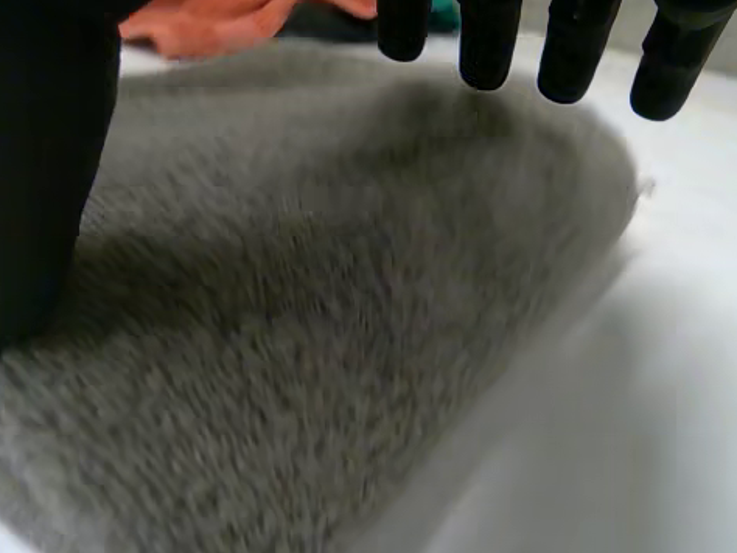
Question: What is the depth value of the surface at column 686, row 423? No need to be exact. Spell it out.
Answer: sixteen centimetres

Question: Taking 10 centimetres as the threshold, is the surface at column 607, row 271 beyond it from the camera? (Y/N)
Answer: Y

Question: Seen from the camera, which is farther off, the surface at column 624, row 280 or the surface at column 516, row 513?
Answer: the surface at column 624, row 280

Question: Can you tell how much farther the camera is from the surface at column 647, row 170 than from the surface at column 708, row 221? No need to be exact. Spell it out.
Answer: five centimetres

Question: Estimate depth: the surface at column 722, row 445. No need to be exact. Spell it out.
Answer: fifteen centimetres

